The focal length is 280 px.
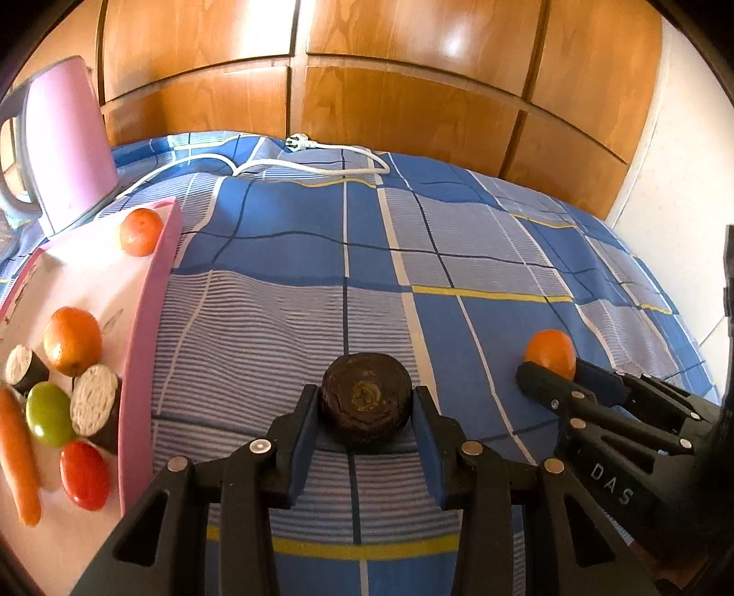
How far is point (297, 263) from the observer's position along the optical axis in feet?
0.633

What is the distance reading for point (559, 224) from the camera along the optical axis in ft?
1.101

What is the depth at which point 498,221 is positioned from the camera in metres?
0.283

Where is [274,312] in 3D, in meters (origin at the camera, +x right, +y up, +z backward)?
(-0.052, 0.004, -0.160)

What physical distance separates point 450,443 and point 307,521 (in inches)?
2.51

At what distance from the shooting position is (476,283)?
0.207 meters

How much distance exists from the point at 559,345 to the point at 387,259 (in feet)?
0.448

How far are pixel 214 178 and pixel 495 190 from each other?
0.380 m

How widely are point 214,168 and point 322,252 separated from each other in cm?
25.4

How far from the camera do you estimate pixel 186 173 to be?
0.272 m

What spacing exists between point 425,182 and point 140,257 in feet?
1.079

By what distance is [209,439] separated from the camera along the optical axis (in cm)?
10.3

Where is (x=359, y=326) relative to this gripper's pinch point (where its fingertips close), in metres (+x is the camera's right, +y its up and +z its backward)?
(-0.002, 0.031, -0.032)

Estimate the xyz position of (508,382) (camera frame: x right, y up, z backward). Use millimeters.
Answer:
(85, -37, -147)

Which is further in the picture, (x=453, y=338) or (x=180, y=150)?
(x=180, y=150)

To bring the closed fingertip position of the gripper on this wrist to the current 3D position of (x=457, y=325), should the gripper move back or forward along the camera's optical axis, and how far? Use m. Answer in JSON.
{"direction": "forward", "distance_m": 0.043}

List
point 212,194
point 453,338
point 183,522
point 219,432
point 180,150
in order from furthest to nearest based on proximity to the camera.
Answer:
1. point 180,150
2. point 212,194
3. point 453,338
4. point 219,432
5. point 183,522

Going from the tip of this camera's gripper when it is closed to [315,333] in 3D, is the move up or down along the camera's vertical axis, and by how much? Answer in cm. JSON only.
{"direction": "up", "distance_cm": 2.7}

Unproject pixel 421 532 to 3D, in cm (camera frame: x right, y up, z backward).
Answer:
(2.3, -8.7, -8.8)

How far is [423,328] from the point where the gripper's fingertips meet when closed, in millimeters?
60

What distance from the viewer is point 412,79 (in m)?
0.313

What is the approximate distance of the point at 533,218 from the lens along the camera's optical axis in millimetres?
327

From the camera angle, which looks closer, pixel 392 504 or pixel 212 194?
pixel 392 504

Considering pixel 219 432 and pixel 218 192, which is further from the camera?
pixel 218 192

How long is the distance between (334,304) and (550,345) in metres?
0.133

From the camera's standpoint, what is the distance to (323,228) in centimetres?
22.7

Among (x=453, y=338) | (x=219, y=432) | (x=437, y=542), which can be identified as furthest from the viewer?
(x=453, y=338)
